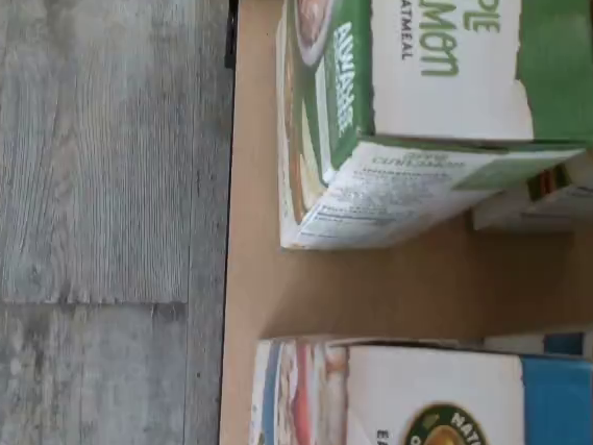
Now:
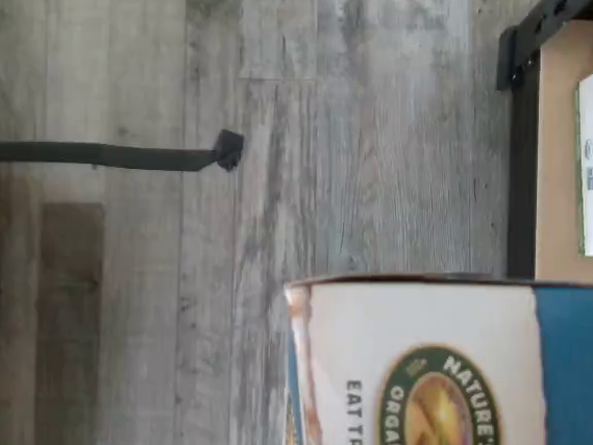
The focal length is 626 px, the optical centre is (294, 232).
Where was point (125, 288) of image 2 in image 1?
out of view
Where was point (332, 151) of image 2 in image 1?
[20, 133]
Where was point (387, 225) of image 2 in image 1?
[85, 225]
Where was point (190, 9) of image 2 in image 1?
out of view
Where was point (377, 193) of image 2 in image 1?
[75, 185]
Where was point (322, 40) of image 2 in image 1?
[17, 3]
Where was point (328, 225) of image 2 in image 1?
[7, 224]
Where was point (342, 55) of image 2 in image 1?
[40, 21]
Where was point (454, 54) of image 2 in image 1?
[178, 26]
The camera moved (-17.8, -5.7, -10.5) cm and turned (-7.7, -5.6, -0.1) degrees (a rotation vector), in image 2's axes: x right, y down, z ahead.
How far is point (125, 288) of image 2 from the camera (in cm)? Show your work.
Match in image 1: out of view, so can't triangulate
Depth by eye ≈ 54.2 cm
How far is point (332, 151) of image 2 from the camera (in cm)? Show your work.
Match in image 1: (20, 133)
Lens distortion: small
Without the rotation = (20, 133) rotated by (7.7, 5.6, 0.1) degrees = (83, 49)
Shift in x = 83 - 332 = -249 px
Pixels from centre = 83 - 294 = -211 px
Depth = (focal length × move right - pixels from centre × move ahead) / shift = (626 × (-17.8) - (-211) × (-10.5)) / (-249) = (-11142.8 - 2215.5) / (-249) = -13358.3 / (-249) = 53.6 cm
